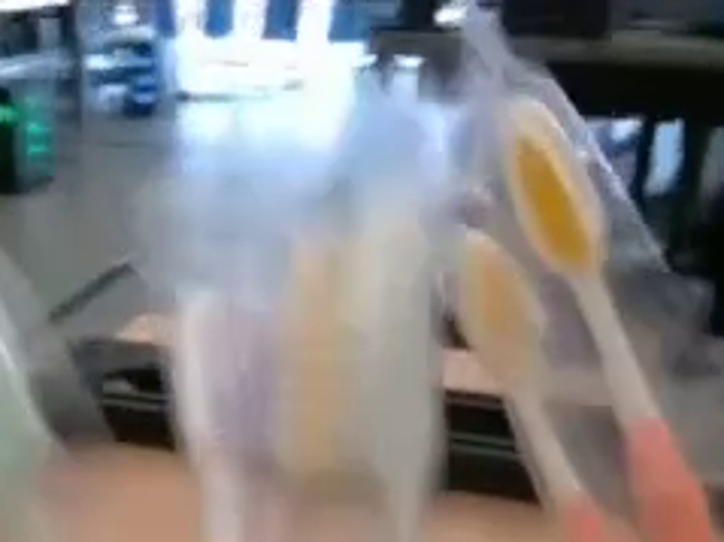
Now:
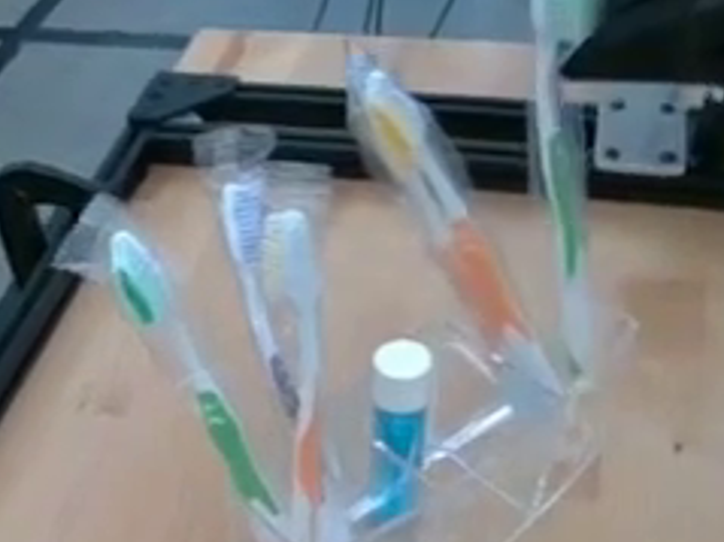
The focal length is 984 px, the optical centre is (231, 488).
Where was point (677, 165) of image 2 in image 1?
out of view
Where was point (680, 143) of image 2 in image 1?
out of view
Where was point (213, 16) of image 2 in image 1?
hidden
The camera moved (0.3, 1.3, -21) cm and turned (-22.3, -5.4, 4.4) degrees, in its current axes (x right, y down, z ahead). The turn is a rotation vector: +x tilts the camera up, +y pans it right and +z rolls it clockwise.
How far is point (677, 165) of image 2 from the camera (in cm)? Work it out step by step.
Match in image 1: out of view, so can't triangulate
Depth ≈ 56.0 cm
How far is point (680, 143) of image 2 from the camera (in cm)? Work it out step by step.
Match in image 1: out of view, so can't triangulate
Depth ≈ 56.9 cm
